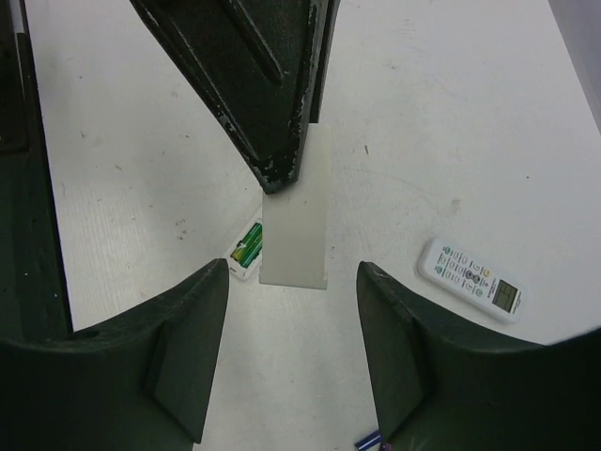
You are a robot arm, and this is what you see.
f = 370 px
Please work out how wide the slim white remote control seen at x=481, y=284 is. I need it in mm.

51 millimeters.

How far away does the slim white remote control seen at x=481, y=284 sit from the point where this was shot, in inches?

16.3 inches.

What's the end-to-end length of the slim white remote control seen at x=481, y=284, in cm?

13.1 centimeters.

